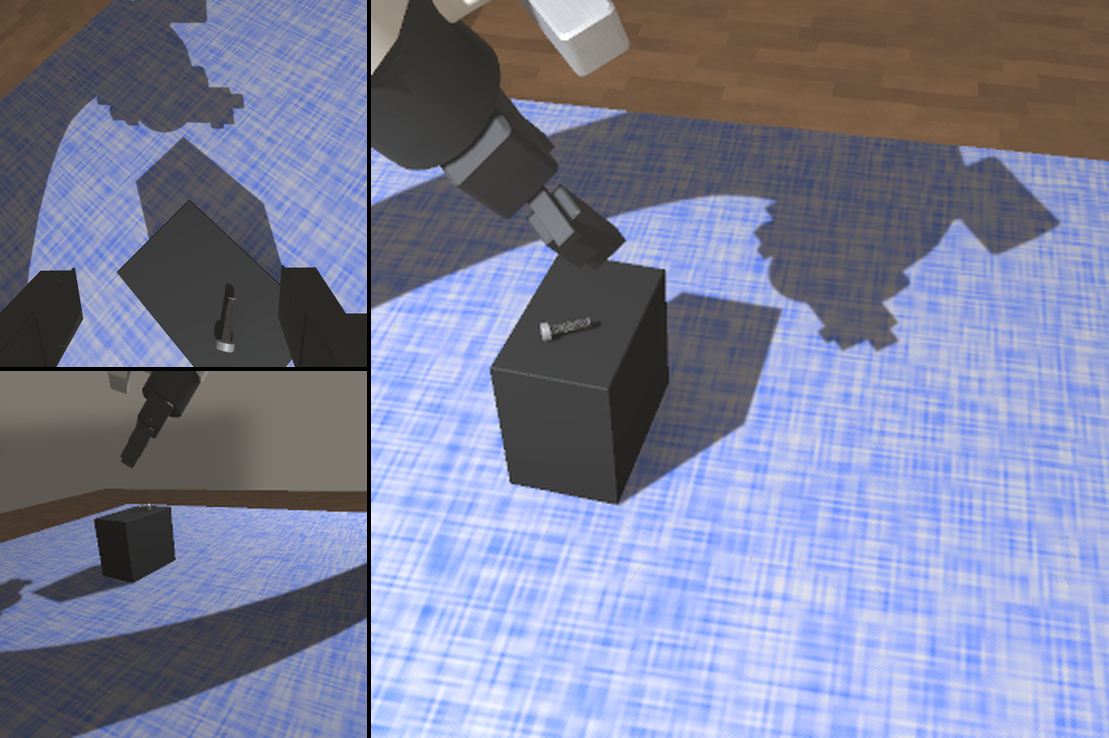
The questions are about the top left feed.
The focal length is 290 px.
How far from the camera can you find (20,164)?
0.34 m

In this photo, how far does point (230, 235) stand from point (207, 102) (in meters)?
0.15

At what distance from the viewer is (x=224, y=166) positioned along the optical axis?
28.9 centimetres

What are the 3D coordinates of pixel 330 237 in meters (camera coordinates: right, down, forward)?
(0.129, 0.047, 0.244)

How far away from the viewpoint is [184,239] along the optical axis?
0.18 metres

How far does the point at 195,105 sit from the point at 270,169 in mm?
112

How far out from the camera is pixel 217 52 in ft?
1.13

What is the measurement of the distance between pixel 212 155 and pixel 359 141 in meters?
0.14

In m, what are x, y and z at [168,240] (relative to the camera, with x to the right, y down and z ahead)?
(-0.009, 0.036, 0.181)

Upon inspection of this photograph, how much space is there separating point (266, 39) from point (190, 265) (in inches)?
11.45

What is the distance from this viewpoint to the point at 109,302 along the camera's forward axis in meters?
0.27

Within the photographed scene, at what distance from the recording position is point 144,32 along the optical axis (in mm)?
382

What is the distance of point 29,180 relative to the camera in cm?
33.3

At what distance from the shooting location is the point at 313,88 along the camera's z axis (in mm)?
300

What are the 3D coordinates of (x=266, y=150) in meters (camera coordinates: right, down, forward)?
(0.084, -0.033, 0.286)

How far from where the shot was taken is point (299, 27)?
1.095 feet

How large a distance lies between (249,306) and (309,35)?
31.4cm

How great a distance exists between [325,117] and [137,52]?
242mm
